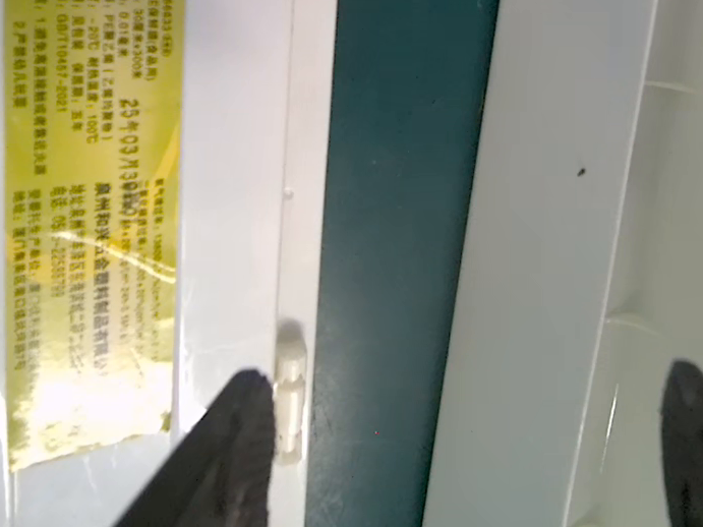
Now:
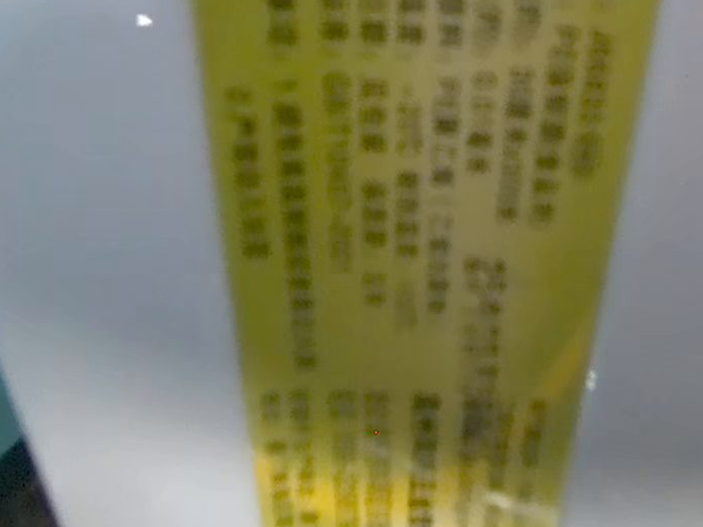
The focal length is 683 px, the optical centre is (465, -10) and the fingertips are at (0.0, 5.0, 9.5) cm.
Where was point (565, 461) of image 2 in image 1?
[176, 215]
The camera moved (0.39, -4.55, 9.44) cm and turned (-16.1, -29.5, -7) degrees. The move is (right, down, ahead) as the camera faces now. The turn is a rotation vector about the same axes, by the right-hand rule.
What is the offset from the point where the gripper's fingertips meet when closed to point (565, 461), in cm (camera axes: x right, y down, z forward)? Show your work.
Match in image 1: (176, 215)
Lens distortion: small
Without the rotation = (176, 215) rotated by (16.1, 29.5, 7) degrees = (538, -9)
Disparity in y = -9 - 461 = -470 px
Pixels from centre = -9 - (-10) = 1 px
Depth = (focal length * move down - pixels from centre * move ahead) / disparity = (683 * (-4.55) - 1 * 9.44) / (-470) = (-3107.65 - 9.44) / (-470) = -3117.09 / (-470) = 6.6 cm
Right of the camera ≈ 1.0 cm
Down from the camera ≈ 4.3 cm
Offset = (right, down, depth) - fingertips = (1.0, 4.3, 6.6) - (0.0, 5.0, 9.5) = (1.0, -0.7, -2.9) cm
Between the fingers? no
